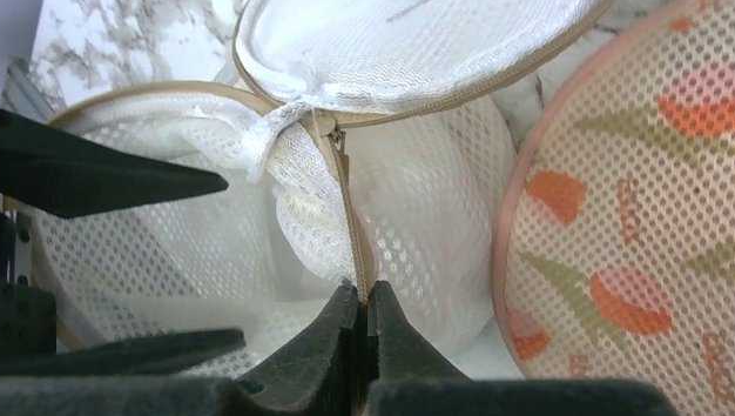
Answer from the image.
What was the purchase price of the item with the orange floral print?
The price cannot be determined from the photo.
The flat orange floral pouch @ (709, 235) from pixel (135, 261), distance? I need it in inches.
8.2 in.
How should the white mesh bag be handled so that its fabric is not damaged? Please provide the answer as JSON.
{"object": "white mesh bag", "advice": ["Grip it gently by its tan edging", "Avoid snagging the mesh on sharp points", "Do not pull hard on the zipper"]}
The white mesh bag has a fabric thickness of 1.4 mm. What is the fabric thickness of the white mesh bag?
It is 1.4 mm.
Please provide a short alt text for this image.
Black gripper fingers reach toward a white mesh bag with tan edging, beside a mesh item with a floral print, on a marbled surface.
